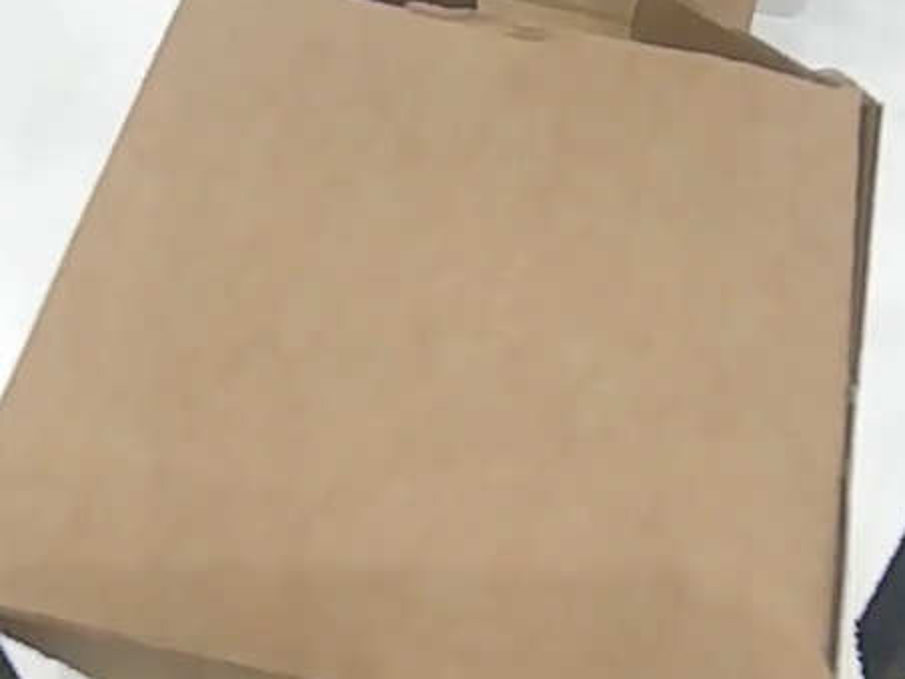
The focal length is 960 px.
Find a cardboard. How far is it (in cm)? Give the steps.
Pixel: (421, 421)
Edge pixels: (72, 241), (847, 425)
Size in the image = sqrt((847 - 72)**2 + (425 - 241)**2) = 797 px
True size ~ 7.8 cm
Distance from the camera = focal length * true size / size in the image = 960 * 7.8 / 797 = 9.4 cm
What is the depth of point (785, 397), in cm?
9.0
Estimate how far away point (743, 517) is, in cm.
8.5
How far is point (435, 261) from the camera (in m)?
0.094
